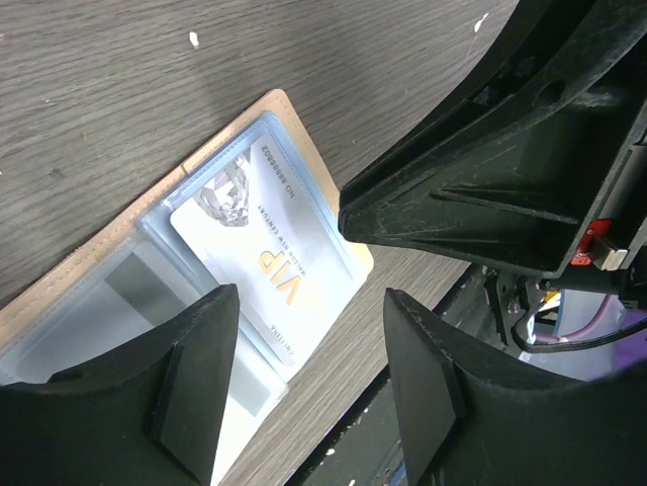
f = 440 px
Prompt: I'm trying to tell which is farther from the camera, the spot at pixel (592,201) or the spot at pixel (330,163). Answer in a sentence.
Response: The spot at pixel (330,163), it's more distant.

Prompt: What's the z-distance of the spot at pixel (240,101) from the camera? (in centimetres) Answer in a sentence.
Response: It's 17.5 centimetres away.

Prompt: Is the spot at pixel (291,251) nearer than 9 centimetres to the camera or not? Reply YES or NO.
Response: NO

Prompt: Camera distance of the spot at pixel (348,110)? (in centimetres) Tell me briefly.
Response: Depth: 22.0 centimetres.

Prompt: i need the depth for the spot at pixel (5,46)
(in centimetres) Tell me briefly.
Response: About 12.1 centimetres from the camera.

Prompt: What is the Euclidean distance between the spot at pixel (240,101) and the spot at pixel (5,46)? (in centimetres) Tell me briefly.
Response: Roughly 7.8 centimetres in a straight line.

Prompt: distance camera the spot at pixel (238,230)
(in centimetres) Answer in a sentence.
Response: The depth is 16.8 centimetres.

